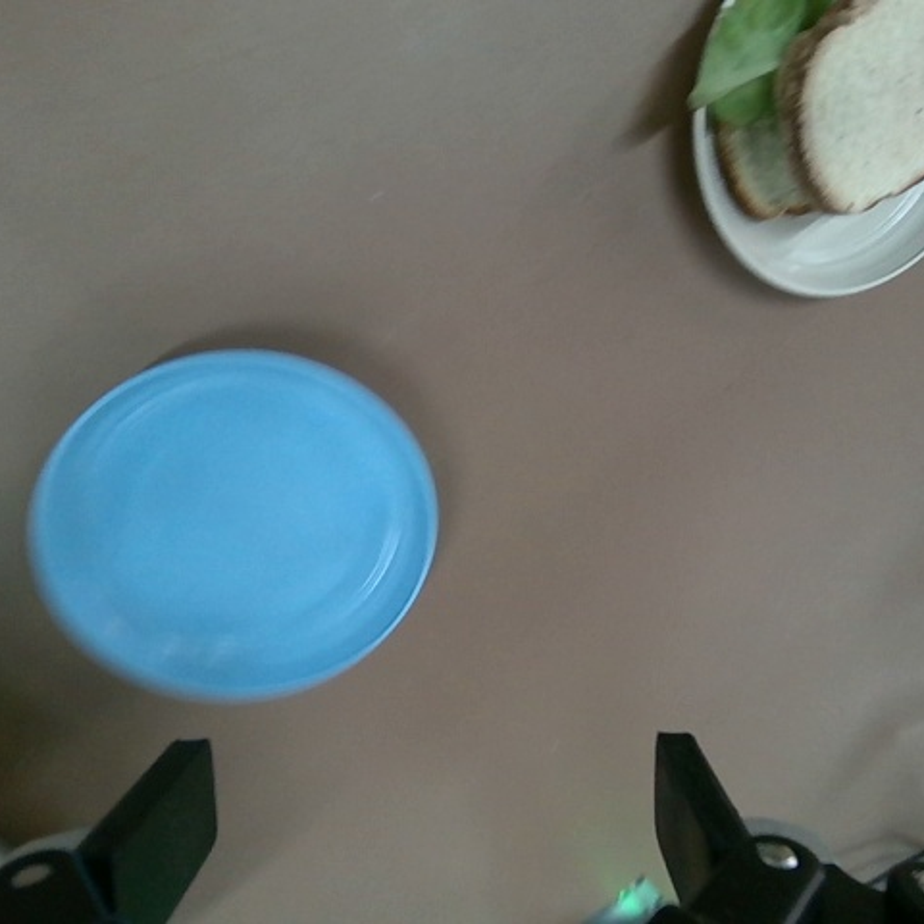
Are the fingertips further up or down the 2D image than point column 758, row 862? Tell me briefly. The fingertips are further up in the 2D image.
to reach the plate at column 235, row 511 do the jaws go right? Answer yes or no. no
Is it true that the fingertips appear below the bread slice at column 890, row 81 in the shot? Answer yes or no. Yes.
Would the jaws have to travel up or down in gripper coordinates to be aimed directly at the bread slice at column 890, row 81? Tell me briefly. Move up.
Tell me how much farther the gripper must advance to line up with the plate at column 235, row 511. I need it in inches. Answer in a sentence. The forward offset of the plate at column 235, row 511 from the gripper's fingertips along the approach axis is 9.3 in.
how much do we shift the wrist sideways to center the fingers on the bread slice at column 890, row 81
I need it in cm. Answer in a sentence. Compared with the fingertips, the bread slice at column 890, row 81 sits off to the side by 21.0 cm to the right.
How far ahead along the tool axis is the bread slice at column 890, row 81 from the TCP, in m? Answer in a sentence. The forward distance from the fingertips along the approach axis to the bread slice at column 890, row 81 is 0.224 m.
